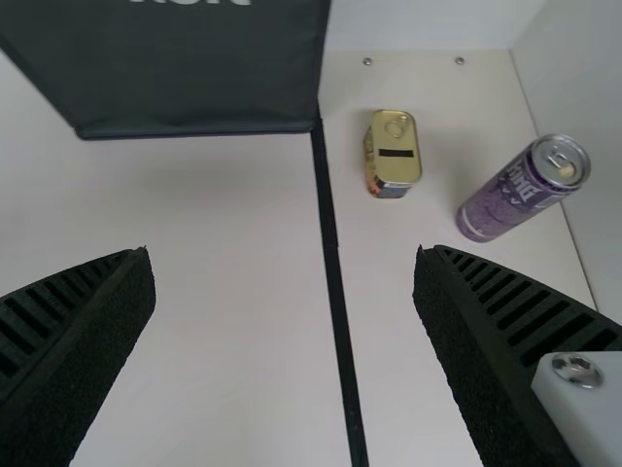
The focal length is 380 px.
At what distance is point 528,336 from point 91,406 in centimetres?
9.2

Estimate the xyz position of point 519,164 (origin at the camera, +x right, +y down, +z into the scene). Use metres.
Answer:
(0.191, -0.063, 0.349)

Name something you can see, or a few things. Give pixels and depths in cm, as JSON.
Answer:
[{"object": "purple can", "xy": [525, 186], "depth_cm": 34.9}]

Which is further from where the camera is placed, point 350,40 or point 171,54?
point 350,40

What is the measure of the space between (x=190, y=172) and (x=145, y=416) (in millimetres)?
272

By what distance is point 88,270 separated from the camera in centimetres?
9.8

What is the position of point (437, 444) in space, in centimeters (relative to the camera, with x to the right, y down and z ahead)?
(12.9, 21.5, 38.6)

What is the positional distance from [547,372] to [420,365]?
1.240 ft

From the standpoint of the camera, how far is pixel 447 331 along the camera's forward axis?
3.60 inches

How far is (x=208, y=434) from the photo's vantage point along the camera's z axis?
1.217 feet

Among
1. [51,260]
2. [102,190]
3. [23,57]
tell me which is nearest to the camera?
[23,57]

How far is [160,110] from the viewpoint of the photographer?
0.44 m

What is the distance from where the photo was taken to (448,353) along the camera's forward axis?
9.0 centimetres

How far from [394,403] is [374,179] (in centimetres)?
24.6

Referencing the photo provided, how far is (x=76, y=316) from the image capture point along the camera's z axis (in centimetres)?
8.1

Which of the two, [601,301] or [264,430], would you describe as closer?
[264,430]

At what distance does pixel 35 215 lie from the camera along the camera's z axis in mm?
431

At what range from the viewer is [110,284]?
0.307 feet
